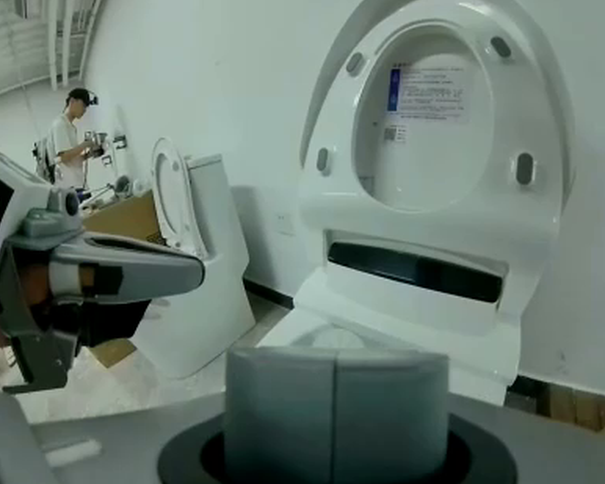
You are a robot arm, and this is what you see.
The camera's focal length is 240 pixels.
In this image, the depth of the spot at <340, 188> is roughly 37.4 cm.
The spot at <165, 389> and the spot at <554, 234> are 118.5 cm apart.
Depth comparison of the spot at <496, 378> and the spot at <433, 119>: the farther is the spot at <433, 119>.
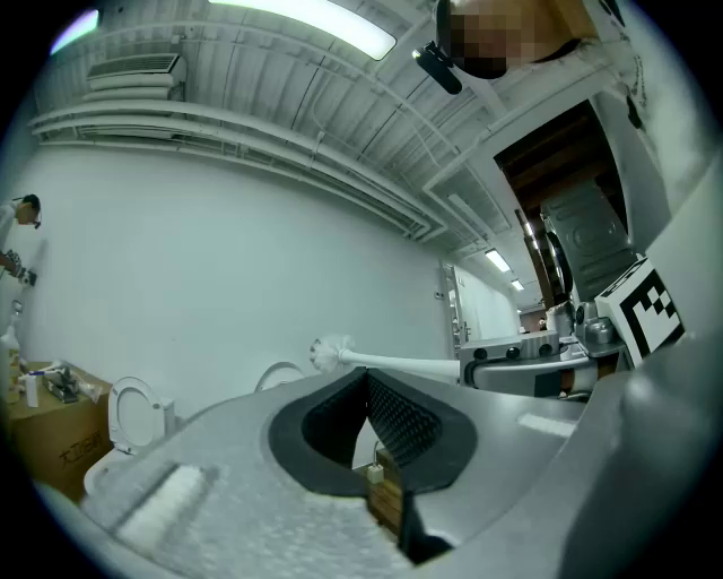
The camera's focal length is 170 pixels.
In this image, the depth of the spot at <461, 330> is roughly 217.8 cm.
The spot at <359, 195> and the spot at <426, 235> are 101.9 cm apart.
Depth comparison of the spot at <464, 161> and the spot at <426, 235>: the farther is the spot at <426, 235>.
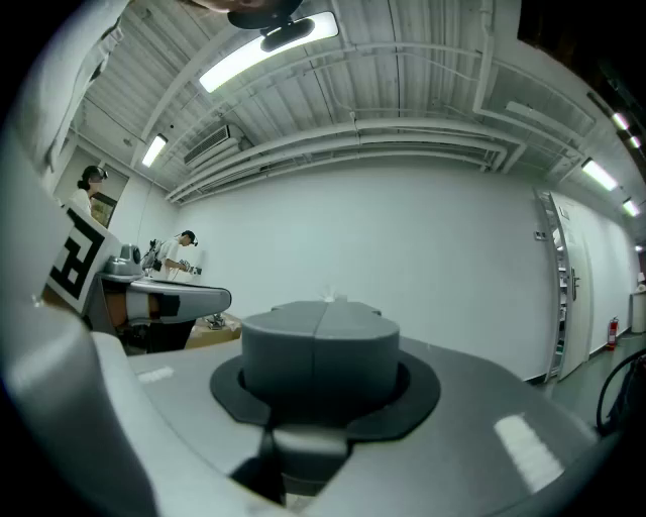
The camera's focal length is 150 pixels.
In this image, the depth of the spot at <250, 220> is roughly 184.5 cm.
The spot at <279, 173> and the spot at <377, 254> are 157.4 cm apart.
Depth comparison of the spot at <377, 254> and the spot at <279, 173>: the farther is the spot at <279, 173>.
